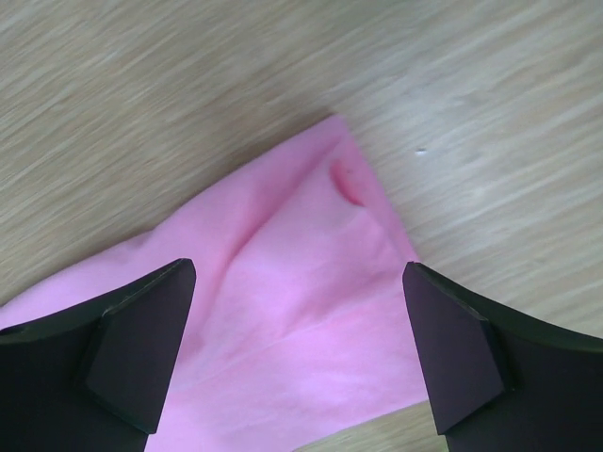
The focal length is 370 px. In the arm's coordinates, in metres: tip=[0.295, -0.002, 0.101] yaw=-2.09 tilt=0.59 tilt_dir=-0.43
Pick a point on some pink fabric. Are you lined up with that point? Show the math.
Pink fabric: pixel (298, 352)
Spot straight below the gripper: (307, 213)
Error right in the image ≈ -0.006 m
Error up in the image ≈ -0.107 m
Image right, in the arm's axes = (cos(yaw), sin(yaw)) = (cos(-2.09), sin(-2.09)) = (-0.496, -0.868)
Image up, in the arm's axes = (-sin(yaw), cos(yaw)) = (0.868, -0.496)
Move = error right * image right + error up * image up = -0.006 * (-0.496, -0.868) + (-0.107) * (0.868, -0.496) = (-0.090, 0.058) m
New position = tip + move = (0.295, -0.002) + (-0.090, 0.058) = (0.205, 0.056) m
Length of the move = sqrt((-0.090)^2 + 0.058^2) = 0.107 m
Lined up (within 0.02 m)? 0.107 >= 0.02, so no
